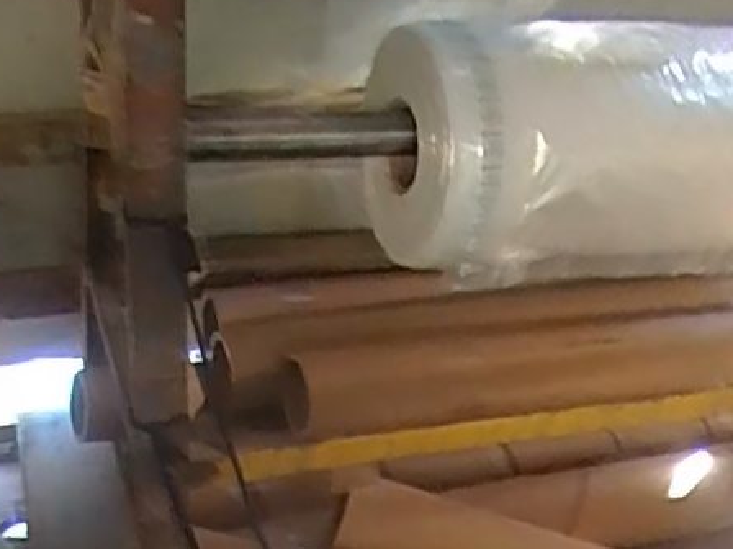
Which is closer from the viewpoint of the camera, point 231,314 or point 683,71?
point 683,71

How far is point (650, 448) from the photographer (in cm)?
120.3

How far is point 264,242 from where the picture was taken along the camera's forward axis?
1273 millimetres

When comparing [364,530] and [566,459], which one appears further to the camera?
[566,459]

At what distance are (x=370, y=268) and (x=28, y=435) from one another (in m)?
0.486

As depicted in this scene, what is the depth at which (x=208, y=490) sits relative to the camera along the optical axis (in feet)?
2.928

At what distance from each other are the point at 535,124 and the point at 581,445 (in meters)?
0.407

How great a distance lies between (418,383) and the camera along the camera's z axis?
1.090 m

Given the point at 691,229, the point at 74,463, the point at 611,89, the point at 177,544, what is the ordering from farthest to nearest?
the point at 74,463, the point at 691,229, the point at 611,89, the point at 177,544

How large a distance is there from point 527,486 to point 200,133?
1.818 ft

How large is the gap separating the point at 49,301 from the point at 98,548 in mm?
309

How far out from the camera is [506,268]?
1.002 metres

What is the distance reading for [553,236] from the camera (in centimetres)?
102.0

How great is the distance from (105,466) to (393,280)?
0.417m

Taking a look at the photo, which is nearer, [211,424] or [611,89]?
[611,89]

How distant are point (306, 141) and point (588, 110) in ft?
0.869

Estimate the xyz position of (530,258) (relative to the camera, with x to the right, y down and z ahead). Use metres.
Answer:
(0.168, -0.016, 1.041)

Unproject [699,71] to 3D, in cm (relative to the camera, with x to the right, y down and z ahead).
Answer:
(34.0, -20.8, 104.1)

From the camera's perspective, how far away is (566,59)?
3.191 ft

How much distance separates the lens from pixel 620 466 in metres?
1.188

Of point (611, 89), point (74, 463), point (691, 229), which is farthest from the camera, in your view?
point (74, 463)

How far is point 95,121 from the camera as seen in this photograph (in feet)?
2.663

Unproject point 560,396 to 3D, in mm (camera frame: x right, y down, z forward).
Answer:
(221, 139, 1162)
